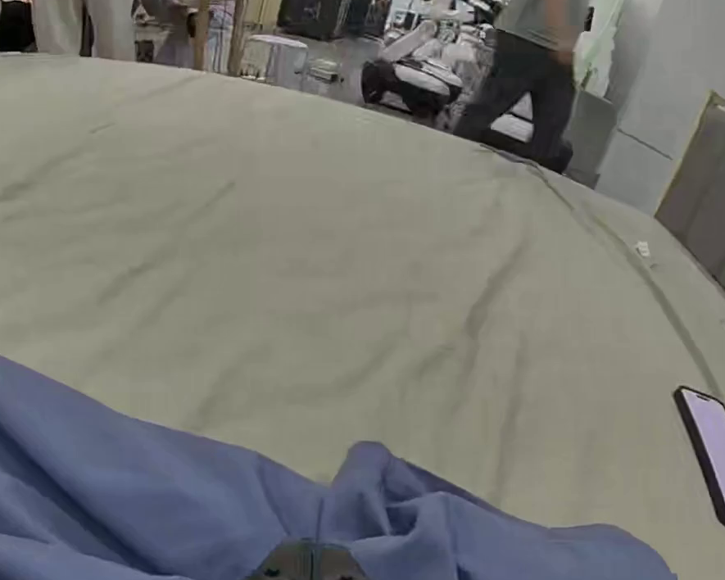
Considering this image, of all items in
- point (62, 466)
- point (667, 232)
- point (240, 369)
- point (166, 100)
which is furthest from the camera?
point (667, 232)

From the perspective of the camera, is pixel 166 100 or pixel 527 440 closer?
pixel 527 440

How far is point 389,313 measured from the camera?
359mm

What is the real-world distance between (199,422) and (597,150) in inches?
132.51

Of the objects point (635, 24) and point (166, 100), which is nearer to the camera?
point (166, 100)

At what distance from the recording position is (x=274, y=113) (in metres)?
0.777

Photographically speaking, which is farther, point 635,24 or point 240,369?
point 635,24

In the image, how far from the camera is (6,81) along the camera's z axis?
684mm

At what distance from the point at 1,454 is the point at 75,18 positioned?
1.696m

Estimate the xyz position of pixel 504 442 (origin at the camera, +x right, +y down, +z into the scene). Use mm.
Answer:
(92, 96, 280)

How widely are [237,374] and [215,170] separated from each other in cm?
31.2

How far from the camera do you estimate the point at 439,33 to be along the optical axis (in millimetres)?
3401

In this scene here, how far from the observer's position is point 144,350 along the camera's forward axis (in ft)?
0.837

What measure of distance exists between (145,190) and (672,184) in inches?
45.79

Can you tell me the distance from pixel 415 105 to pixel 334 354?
139.12 inches

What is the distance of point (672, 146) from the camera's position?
2.597 m

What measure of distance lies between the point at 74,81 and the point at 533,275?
86.4cm

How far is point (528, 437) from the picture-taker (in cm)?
29.1

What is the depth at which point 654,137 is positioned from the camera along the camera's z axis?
2.611 m

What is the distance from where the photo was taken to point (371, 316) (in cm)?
34.9

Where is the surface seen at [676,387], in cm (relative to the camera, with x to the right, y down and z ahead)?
(32.7, 9.1, 40.8)

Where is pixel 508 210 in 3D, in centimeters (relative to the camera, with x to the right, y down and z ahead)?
(21.6, -12.0, 66.8)

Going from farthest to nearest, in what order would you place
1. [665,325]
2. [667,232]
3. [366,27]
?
[366,27], [667,232], [665,325]
